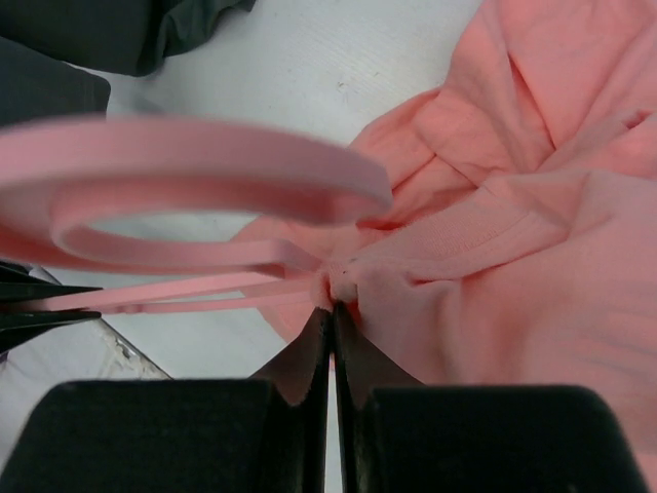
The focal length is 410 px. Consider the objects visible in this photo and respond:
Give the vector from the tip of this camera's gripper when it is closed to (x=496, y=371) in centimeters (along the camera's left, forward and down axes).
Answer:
(-7.8, 4.3, 3.9)

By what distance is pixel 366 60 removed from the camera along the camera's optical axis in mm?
291

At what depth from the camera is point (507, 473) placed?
0.029 meters

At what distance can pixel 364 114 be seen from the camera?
0.974ft

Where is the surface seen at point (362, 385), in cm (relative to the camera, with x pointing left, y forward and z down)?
(-0.5, 7.4, 2.4)

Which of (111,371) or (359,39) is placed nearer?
(359,39)

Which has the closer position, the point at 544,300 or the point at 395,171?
the point at 544,300

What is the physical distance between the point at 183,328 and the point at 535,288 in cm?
30.4

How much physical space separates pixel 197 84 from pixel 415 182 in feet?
0.672

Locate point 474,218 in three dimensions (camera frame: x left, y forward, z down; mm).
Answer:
(-69, 202, -17)

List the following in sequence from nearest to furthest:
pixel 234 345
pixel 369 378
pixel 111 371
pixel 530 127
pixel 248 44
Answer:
1. pixel 369 378
2. pixel 530 127
3. pixel 248 44
4. pixel 234 345
5. pixel 111 371

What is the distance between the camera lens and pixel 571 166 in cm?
20.3

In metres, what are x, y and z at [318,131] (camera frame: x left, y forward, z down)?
(0.014, 0.310, -0.093)

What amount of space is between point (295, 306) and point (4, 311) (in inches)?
7.10

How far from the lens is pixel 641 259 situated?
0.554 feet

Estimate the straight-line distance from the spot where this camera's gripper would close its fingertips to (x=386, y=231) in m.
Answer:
0.136

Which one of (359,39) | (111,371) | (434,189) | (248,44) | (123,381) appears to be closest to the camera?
(123,381)

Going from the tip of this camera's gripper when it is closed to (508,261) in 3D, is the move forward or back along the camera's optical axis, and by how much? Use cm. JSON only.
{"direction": "forward", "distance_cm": 4.8}

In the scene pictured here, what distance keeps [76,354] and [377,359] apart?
0.438m

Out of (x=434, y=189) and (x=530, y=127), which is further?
(x=434, y=189)

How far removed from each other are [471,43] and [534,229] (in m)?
0.112

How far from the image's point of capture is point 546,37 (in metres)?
0.230

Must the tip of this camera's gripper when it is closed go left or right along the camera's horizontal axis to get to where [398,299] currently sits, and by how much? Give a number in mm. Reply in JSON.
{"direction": "right", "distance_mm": 27}

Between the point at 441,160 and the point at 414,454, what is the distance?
0.251m

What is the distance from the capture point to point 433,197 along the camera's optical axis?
0.880 ft

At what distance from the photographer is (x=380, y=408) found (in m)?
0.033

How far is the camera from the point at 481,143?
0.812ft
